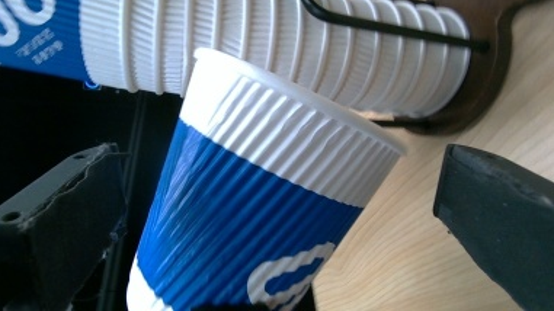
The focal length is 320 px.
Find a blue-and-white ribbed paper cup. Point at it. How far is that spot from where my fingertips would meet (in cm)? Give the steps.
Where the fingertips would meet: at (277, 160), depth ≈ 11.2 cm
Blue-and-white ribbed paper cup: at (279, 163), depth ≈ 7.9 cm
Ahead = object depth - fingertip depth = 7.9 - 11.2 = -3.3 cm
Right of the fingertips ≈ -0.2 cm
Down from the fingertips ≈ -0.2 cm
Total distance = √(ahead² + right² + down²) = √((-3.3)² + (-0.2)² + (-0.2)²) = 3.3 cm
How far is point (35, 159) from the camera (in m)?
1.106
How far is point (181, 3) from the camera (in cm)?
16.5
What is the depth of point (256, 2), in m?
0.174
